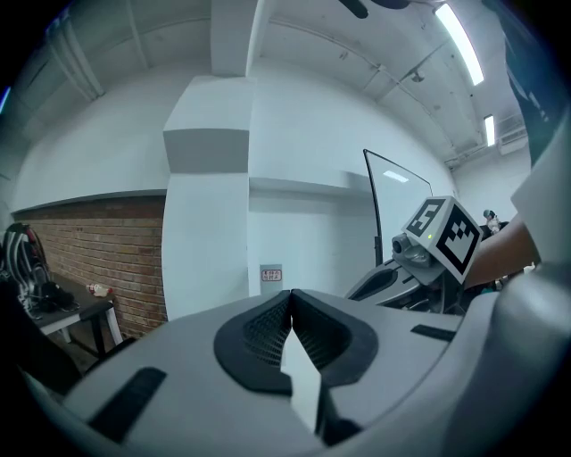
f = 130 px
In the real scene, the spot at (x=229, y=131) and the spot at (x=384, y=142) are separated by 1533mm, point to point.
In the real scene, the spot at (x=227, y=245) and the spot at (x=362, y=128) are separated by 1519mm, point to point.
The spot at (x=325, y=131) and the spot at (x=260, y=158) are 573mm apart.
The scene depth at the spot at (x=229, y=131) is 494mm.
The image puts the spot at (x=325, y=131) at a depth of 876mm.
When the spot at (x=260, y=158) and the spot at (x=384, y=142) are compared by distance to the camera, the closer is the spot at (x=260, y=158).
